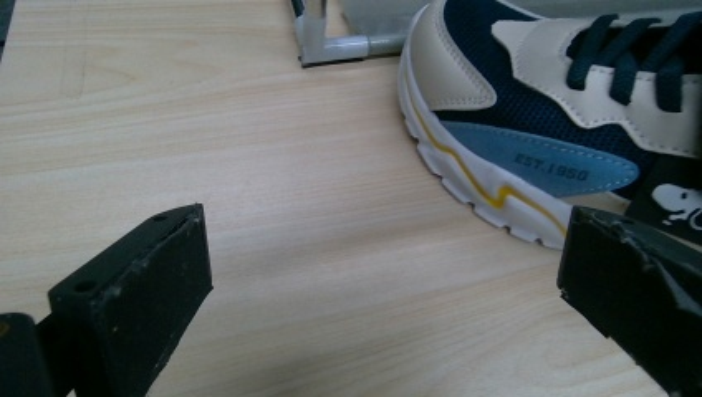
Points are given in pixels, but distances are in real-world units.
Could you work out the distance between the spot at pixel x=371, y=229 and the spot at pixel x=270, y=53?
Approximately 11.3 cm
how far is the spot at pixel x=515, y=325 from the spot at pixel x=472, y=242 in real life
Approximately 3.7 cm
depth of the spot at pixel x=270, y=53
Approximately 19.5 cm
